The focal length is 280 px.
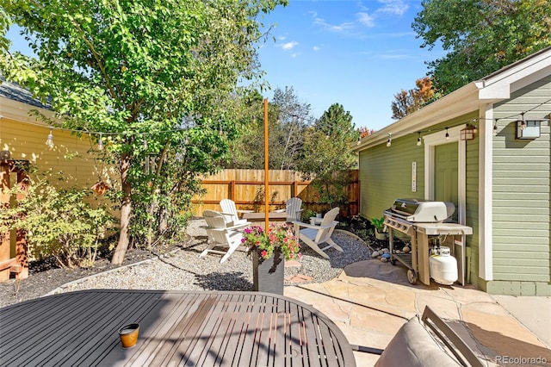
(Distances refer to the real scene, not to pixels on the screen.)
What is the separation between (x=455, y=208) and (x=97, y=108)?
17.2 feet

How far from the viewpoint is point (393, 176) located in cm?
673

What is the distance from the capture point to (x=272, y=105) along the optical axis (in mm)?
14602

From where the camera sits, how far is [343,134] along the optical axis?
12945 millimetres

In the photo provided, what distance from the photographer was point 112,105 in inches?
169

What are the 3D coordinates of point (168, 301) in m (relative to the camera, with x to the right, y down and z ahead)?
(-0.78, 0.86, 2.06)

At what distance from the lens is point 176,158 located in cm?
575

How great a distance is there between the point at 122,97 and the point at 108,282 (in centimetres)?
283

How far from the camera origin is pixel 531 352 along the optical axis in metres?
2.36

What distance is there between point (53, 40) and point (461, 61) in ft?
39.6

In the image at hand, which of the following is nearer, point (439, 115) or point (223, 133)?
point (439, 115)

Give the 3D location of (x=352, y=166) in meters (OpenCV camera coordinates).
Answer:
(2.63, -0.57, 9.72)

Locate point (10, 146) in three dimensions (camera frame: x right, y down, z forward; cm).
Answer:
(-399, -55, 429)

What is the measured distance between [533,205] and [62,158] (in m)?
7.35

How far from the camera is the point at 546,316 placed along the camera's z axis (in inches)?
118

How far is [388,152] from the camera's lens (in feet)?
23.2

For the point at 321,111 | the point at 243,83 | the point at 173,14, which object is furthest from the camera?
the point at 321,111

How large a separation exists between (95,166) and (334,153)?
6092 millimetres

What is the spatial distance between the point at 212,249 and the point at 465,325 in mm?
4333

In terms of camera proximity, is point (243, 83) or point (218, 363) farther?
point (243, 83)

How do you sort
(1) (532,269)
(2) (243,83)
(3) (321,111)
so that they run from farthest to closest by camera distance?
(3) (321,111)
(2) (243,83)
(1) (532,269)

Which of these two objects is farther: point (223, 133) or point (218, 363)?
point (223, 133)

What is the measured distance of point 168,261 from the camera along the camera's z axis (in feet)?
16.4
